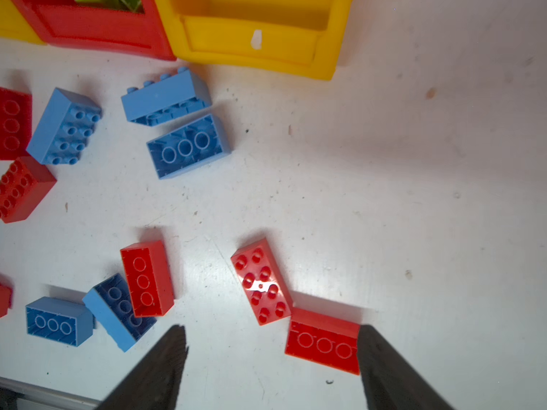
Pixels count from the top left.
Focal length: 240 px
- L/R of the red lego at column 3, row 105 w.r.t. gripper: left
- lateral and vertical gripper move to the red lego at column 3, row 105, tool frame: left: 9.7 inches; up: 2.3 inches
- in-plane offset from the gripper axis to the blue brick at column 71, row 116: left: 6.7 inches; up: 2.1 inches
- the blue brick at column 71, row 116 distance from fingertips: 9.5 inches
